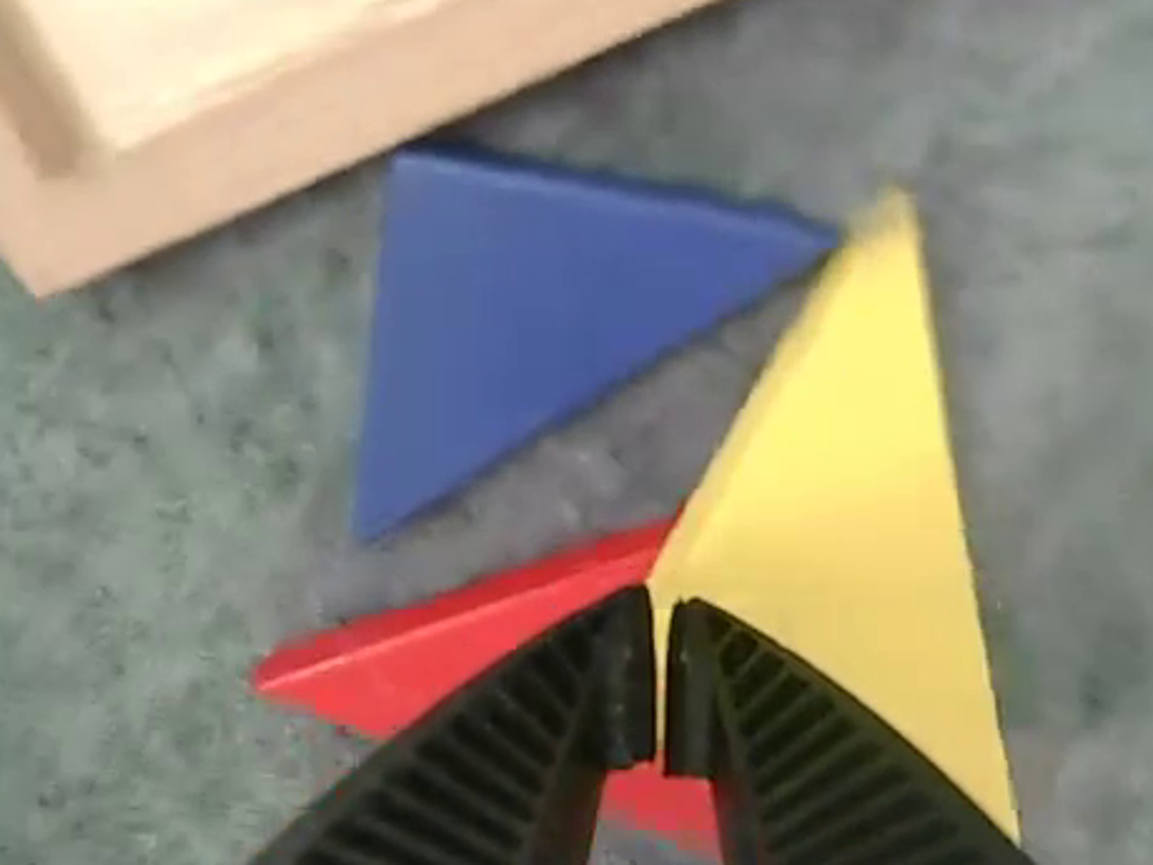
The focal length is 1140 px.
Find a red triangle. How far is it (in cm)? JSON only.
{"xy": [374, 673], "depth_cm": 14.6}
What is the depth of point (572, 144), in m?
0.129
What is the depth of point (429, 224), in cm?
12.3
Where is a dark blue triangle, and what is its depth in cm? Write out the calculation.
Pixel: (535, 284)
Endpoints: (451, 153), (602, 392)
Size in pixels = sqrt((602 - 451)**2 + (392 - 153)**2) = 283 px
Actual size ~ 3.1 cm
Depth = focal length * actual size / size in pixels = 1140 * 3.1 / 283 = 12.5 cm
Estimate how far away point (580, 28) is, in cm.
11.6
